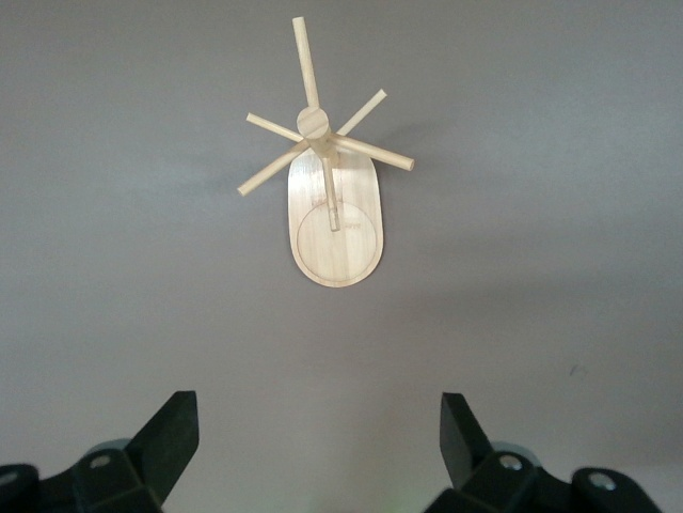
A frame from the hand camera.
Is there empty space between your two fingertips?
Yes, there is.

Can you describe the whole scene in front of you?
A pale wooden stand with several round pegs sticking out of a central post sits on a plain grey surface. Its base is a rounded oblong board with a circular outline at one end. My two dark gripper fingers show at the bottom left and bottom right.

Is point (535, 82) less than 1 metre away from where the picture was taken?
yes

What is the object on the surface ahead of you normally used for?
It looks like a stand for hanging mugs or cups.

